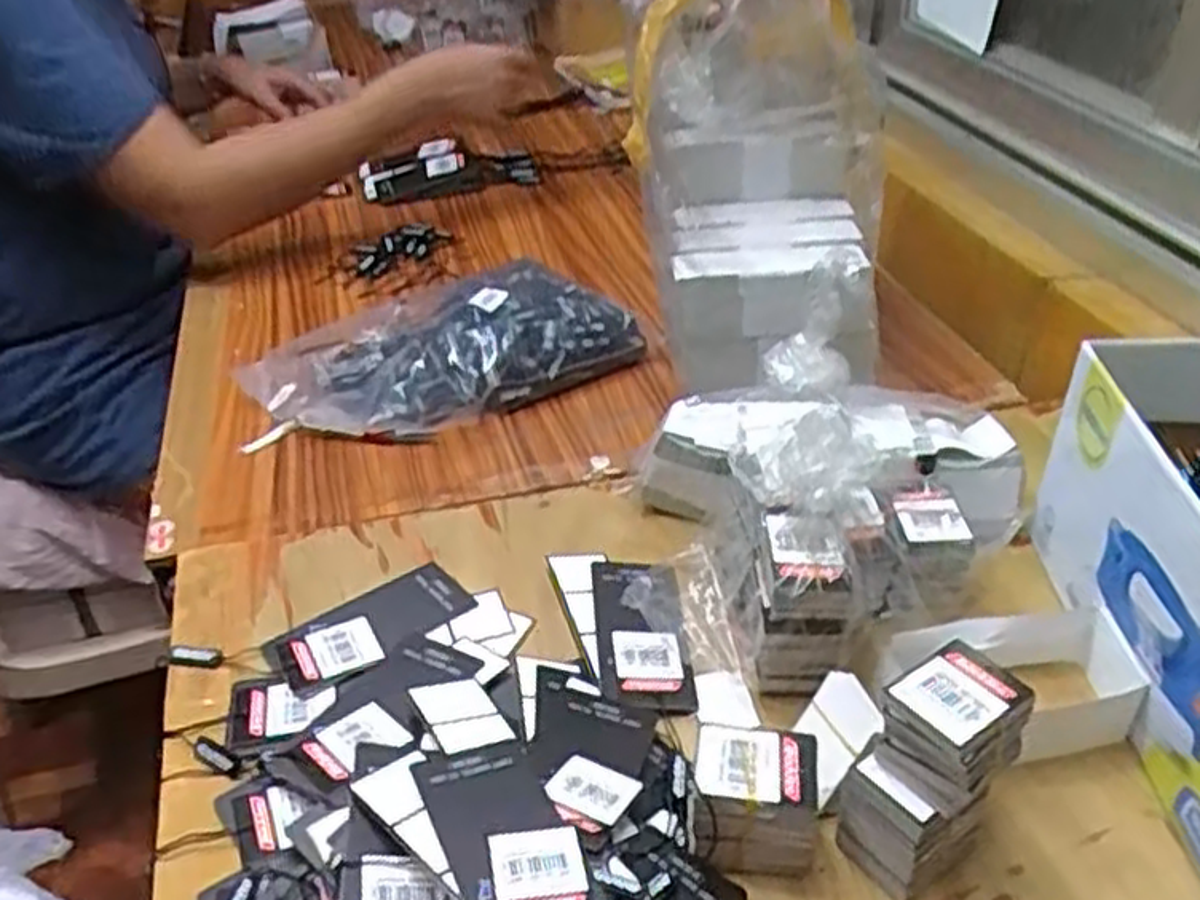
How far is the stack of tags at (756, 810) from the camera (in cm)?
44.6
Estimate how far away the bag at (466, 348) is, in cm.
78.9
